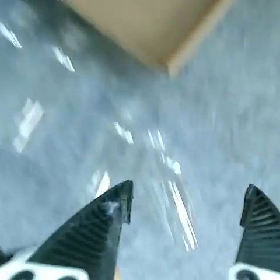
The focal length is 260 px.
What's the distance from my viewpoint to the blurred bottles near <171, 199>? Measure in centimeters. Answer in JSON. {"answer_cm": 25.9}
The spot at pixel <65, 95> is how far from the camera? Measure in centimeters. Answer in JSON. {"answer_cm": 23.7}
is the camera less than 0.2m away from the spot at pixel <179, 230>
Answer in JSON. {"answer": false}
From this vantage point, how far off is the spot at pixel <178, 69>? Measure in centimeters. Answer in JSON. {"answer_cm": 23.0}
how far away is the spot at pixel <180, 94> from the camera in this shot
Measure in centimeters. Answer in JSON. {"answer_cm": 23.5}
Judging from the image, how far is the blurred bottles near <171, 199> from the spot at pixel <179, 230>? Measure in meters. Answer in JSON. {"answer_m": 0.037}
